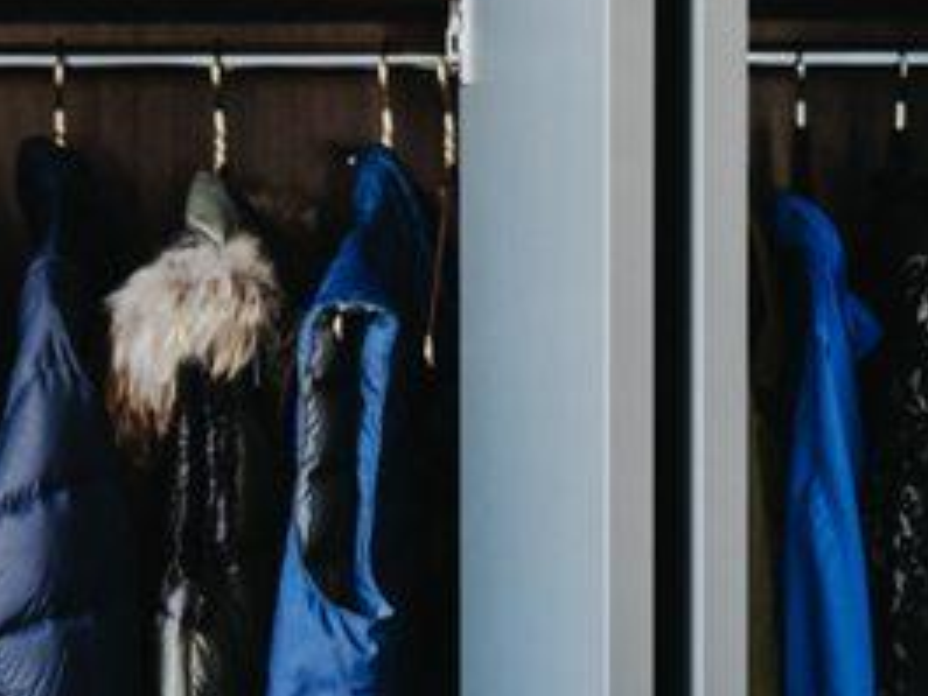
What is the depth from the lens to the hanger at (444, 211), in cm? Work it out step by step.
Opposite edges: (452, 61), (434, 370)
Physical size parallel to the image plane ≈ 28.0 cm
Size in the image = √((452 − 434)² + (370 − 61)²) = 310 px
Focal length ≈ 1530 px
Depth = focal length × physical size ÷ size in the image = 1530 × 28.0 ÷ 310 = 138.2 cm
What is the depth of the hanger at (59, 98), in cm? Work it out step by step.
Opposite edges: (59, 51), (58, 144)
Physical size parallel to the image plane ≈ 8.5 cm
Size in the image = √((59 − 58)² + (144 − 51)²) = 93 px
Depth = focal length × physical size ÷ size in the image = 1530 × 8.5 ÷ 93 = 139.8 cm
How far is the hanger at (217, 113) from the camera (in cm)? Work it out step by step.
Opposite edges: (217, 53), (220, 173)
Physical size parallel to the image plane ≈ 11.0 cm
Size in the image = √((220 − 217)² + (173 − 53)²) = 120 px
Depth = focal length × physical size ÷ size in the image = 1530 × 11.0 ÷ 120 = 140.2 cm
